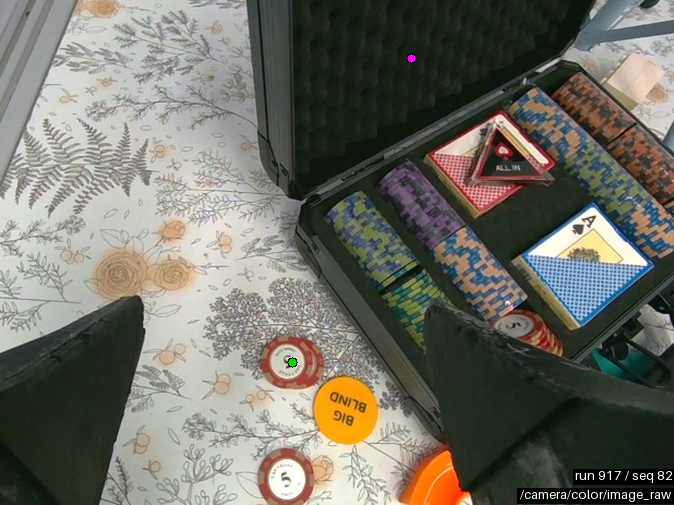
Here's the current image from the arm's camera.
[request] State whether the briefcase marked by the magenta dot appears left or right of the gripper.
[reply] right
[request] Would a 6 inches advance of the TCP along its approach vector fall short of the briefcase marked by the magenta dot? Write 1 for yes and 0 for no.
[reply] 1
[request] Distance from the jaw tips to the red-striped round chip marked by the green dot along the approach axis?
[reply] about 3.3 inches
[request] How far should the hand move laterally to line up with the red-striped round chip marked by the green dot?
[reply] 0.2 inches right
